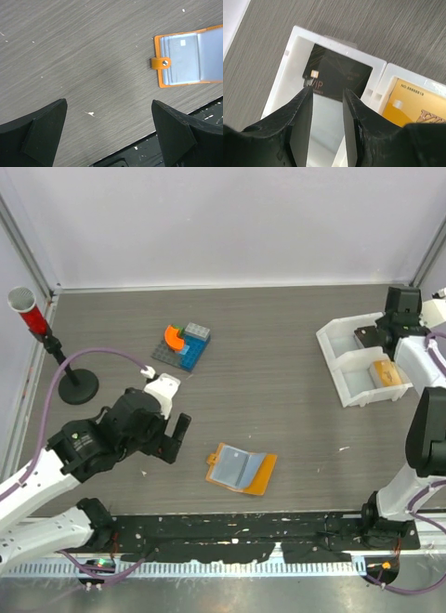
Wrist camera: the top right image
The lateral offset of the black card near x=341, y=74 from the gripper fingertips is 2 centimeters to the right.
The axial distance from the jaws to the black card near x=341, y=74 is 8 centimeters.
